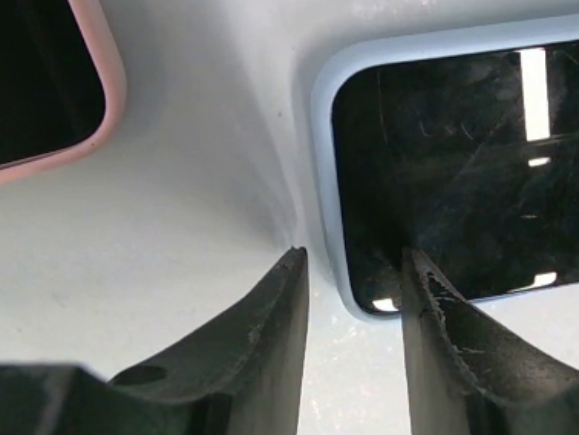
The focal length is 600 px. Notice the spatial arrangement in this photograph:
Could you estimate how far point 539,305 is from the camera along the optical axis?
0.581ft

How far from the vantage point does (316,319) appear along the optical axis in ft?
0.55

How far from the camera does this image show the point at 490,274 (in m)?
0.15

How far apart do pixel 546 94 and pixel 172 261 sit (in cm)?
9.7

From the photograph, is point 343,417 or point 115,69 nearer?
point 115,69

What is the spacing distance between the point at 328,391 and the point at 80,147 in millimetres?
105

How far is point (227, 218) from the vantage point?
14.8 centimetres

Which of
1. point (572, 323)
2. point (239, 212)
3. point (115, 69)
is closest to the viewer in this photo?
point (115, 69)

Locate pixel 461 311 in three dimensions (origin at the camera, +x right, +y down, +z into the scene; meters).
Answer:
(0.029, 0.016, 0.099)

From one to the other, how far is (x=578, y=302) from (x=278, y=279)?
0.11m

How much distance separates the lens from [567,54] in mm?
122

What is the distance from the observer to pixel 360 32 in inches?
5.02

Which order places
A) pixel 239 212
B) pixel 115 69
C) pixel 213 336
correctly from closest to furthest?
pixel 213 336 → pixel 115 69 → pixel 239 212

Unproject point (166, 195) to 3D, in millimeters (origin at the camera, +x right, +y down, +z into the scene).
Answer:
(-28, -5, 142)

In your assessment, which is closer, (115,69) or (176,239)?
(115,69)

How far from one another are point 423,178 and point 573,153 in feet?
0.12

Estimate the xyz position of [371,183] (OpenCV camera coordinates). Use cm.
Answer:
(1.9, -0.8, 13.5)

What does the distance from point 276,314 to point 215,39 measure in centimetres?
6.0

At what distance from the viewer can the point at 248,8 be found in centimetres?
12.2

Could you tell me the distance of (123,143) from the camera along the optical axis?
13.4 cm

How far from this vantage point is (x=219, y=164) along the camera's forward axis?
0.459ft

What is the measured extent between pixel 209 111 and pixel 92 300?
0.192 ft

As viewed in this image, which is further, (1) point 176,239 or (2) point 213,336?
(1) point 176,239
